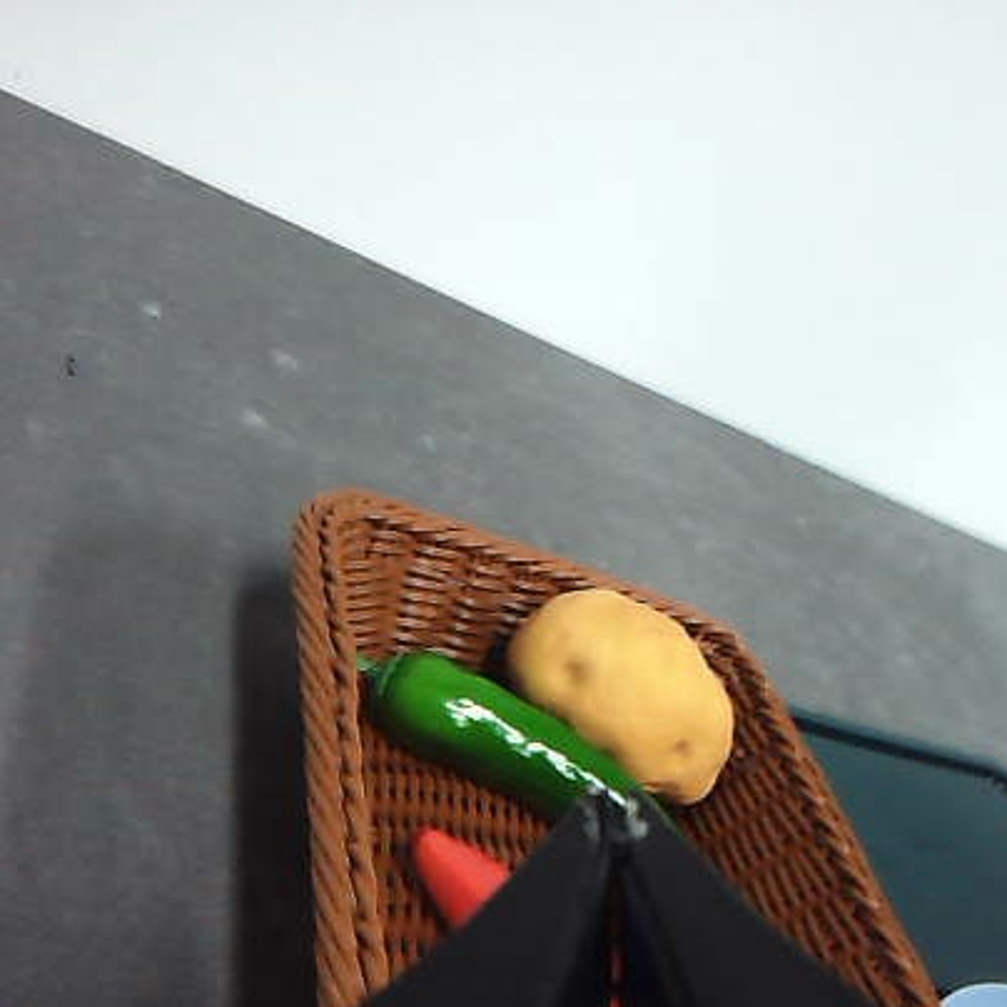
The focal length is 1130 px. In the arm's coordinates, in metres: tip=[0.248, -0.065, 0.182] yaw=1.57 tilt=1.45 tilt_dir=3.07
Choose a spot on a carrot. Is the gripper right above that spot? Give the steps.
Carrot: pixel (464, 878)
Spot straight below the gripper: below the image
Error right in the image ≈ 0.032 m
Error up in the image ≈ 0.136 m
Image right, in the arm's axes = (cos(yaw), sin(yaw)) = (cos(1.57), sin(1.57)) = (0.001, 1.000)
Image up, in the arm's axes = (-sin(yaw), cos(yaw)) = (-1.000, 0.001)
Move = error right × image right + error up × image up = 0.032 × (0.001, 1.000) + 0.136 × (-1.000, 0.001) = (-0.136, 0.032) m
Goal = tip + move = (0.248, -0.065) + (-0.136, 0.032) = (0.112, -0.033) m
Distance to move = √((-0.136)² + 0.032²) = 0.140 m
Lined up (within 0.02 m)? 0.140 ≥ 0.02, so no
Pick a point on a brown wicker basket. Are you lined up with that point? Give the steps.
Brown wicker basket: pixel (335, 751)
Spot straight below the gripper: below the image
Error right in the image ≈ -0.017 m
Error up in the image ≈ 0.131 m
Image right, in the arm's axes = (cos(yaw), sin(yaw)) = (cos(1.57), sin(1.57)) = (0.001, 1.000)
Image up, in the arm's axes = (-sin(yaw), cos(yaw)) = (-1.000, 0.001)
Move = error right × image right + error up × image up = -0.017 × (0.001, 1.000) + 0.131 × (-1.000, 0.001) = (-0.131, -0.017) m
Goal = tip + move = (0.248, -0.065) + (-0.131, -0.017) = (0.117, -0.082) m
Distance to move = √((-0.131)² + (-0.017)²) = 0.132 m
Lined up (within 0.02 m)? 0.132 ≥ 0.02, so no
